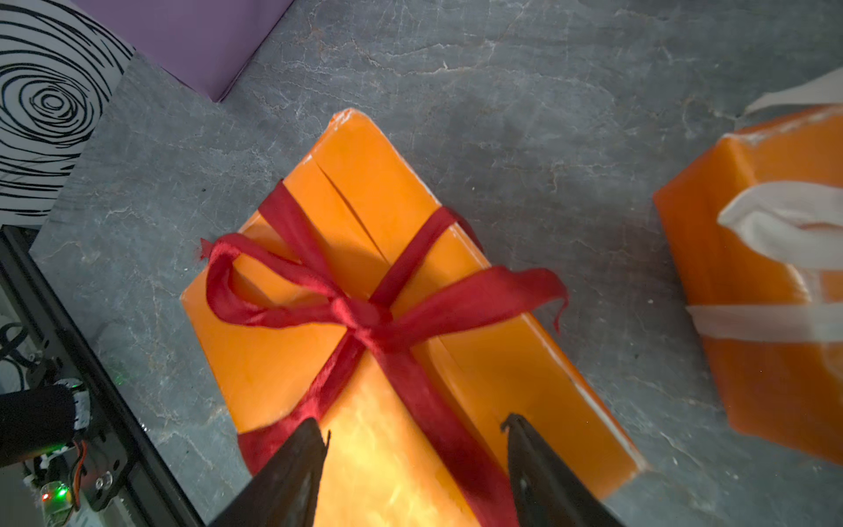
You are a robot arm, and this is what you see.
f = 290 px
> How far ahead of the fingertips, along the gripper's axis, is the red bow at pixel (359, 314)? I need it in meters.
0.034
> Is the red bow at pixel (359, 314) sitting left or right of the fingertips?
left
